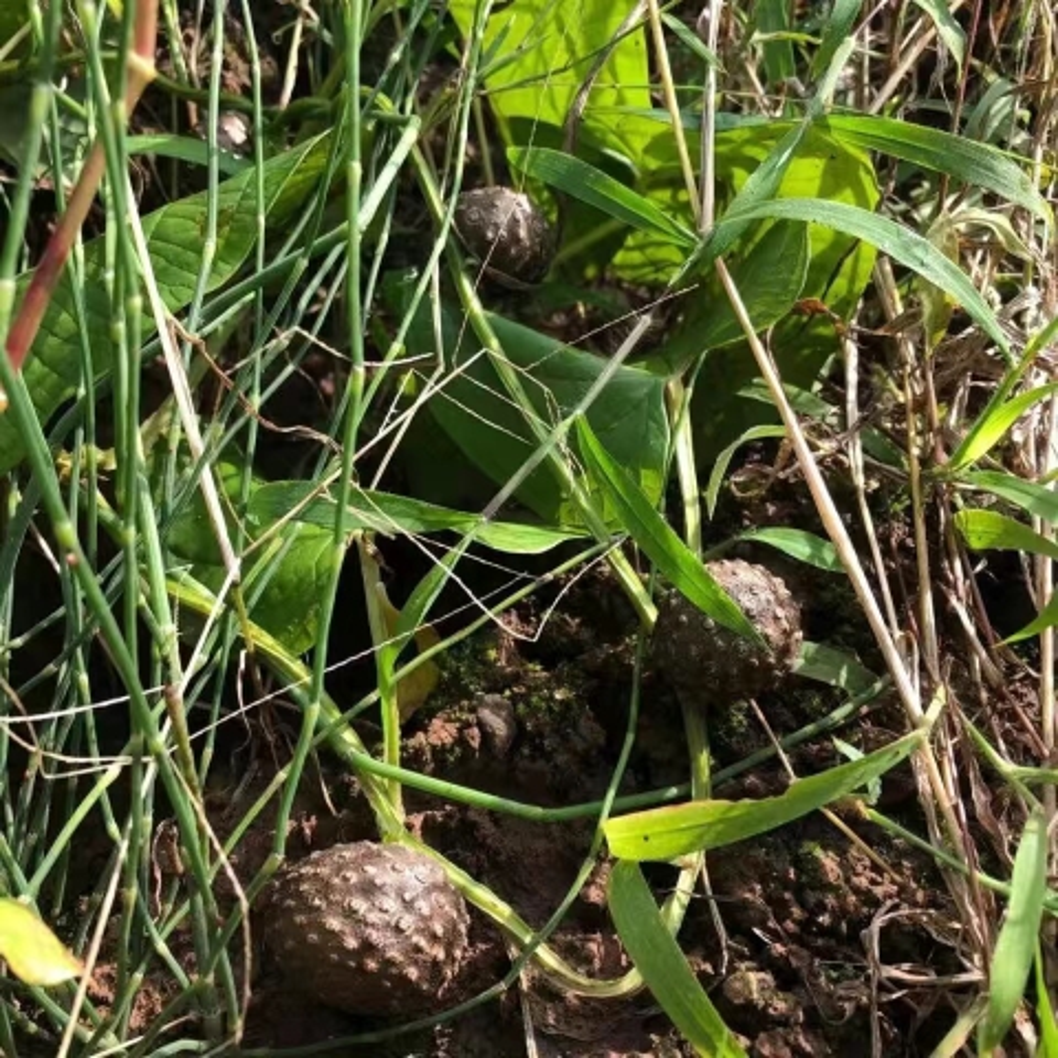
- range to the brown tuber located at x=366, y=929: 43.1 cm
- pixel x=406, y=909 to the brown tuber located at x=366, y=929 dist: 0.9 cm
- pixel x=1034, y=67 camera range: 56.8 cm
- estimated 3D distance, pixel x=1034, y=67 to pixel x=439, y=743: 24.3 cm
- depth to pixel x=406, y=909: 43.5 cm
- pixel x=439, y=743 depth from viewpoint: 48.6 cm
